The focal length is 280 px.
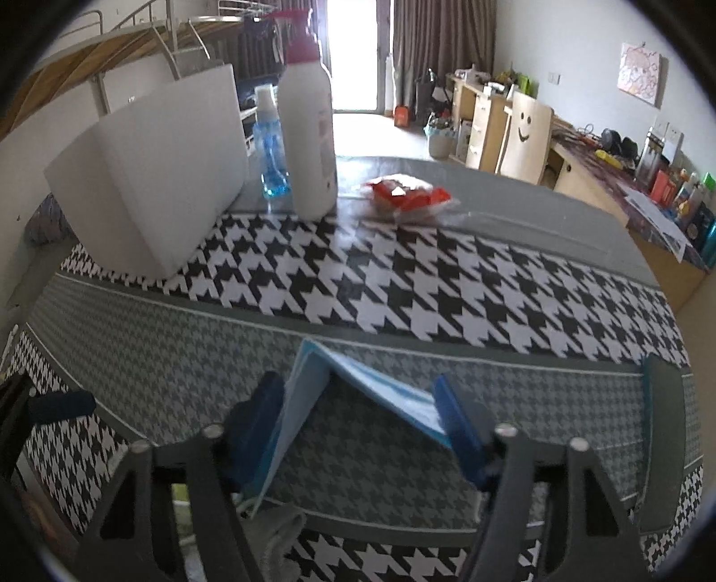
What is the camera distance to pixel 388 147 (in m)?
2.224

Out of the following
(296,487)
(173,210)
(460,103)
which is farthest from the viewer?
(460,103)

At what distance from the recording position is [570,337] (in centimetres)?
16.9

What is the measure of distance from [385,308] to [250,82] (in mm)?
3776

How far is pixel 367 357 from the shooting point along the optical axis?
0.547 ft

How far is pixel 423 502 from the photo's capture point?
0.113 meters

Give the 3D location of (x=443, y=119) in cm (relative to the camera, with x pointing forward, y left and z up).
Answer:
(192.5, -74.4, 163.8)

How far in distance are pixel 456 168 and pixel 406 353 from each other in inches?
11.55

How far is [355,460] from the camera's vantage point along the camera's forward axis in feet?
0.424

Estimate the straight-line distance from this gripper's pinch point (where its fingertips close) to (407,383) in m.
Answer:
0.040

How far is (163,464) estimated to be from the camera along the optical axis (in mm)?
55

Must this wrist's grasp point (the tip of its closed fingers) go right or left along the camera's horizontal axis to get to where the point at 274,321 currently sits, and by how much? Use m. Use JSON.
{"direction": "left", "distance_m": 0.060}

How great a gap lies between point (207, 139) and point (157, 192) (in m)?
0.079

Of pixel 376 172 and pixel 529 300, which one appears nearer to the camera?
pixel 529 300

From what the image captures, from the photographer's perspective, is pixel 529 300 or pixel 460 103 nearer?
pixel 529 300

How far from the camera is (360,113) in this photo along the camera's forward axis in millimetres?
3041

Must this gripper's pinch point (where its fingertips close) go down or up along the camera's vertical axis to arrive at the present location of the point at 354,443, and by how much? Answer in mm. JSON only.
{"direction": "down", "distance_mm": 37}

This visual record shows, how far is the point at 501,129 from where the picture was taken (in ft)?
3.884

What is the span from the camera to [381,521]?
0.107 m

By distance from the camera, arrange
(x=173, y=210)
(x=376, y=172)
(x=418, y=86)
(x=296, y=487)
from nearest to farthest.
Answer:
(x=296, y=487) < (x=173, y=210) < (x=376, y=172) < (x=418, y=86)

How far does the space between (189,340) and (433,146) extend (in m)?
2.474

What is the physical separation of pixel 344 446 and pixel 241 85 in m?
3.838

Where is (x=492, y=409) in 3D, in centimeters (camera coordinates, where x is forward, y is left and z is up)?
(14.2, -8.0, -6.2)

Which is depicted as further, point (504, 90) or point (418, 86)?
point (418, 86)

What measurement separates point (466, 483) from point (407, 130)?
323.3 centimetres

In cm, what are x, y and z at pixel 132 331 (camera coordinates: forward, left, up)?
(17.7, 19.6, -2.3)

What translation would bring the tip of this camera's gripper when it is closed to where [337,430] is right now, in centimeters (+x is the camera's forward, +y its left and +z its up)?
(1.0, 1.3, -3.2)
